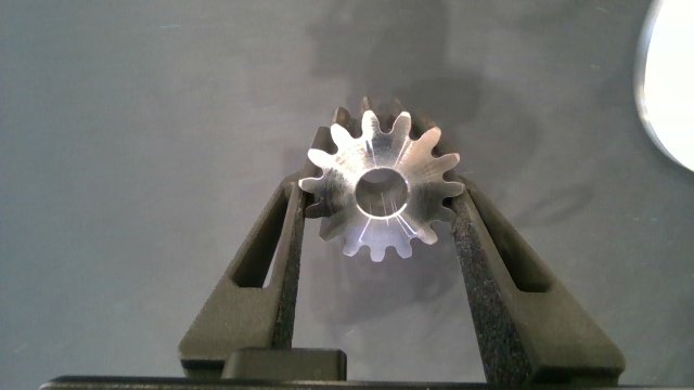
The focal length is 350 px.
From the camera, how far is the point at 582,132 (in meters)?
0.17

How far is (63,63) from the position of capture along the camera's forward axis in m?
0.17

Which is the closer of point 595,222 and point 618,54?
point 618,54

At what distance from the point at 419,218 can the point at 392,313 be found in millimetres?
139

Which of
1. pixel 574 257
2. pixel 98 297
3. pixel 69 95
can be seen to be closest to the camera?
pixel 69 95

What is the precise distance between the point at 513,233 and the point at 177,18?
169mm

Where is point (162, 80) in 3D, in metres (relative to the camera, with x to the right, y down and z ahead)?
(-0.092, -0.057, 0.175)

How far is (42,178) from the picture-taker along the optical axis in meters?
0.20

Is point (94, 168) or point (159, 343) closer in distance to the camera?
point (94, 168)

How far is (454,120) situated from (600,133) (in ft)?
0.24

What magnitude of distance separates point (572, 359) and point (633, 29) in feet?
0.53

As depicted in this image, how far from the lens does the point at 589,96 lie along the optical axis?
166mm

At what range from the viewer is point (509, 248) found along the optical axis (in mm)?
90

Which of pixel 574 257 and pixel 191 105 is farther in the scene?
pixel 574 257

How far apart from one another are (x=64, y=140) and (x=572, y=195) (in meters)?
0.28

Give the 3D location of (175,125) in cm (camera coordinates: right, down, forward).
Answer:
(-9.0, -3.7, 18.4)

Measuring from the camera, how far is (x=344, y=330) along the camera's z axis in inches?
9.34

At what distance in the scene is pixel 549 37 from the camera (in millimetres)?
157

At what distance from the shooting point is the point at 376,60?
16.5cm

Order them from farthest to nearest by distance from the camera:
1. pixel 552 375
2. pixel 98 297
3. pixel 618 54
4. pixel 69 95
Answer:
pixel 98 297
pixel 69 95
pixel 618 54
pixel 552 375

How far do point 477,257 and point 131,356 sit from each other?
280mm

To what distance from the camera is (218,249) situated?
0.709 ft

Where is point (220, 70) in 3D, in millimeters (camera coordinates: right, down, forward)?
(-62, -61, 172)
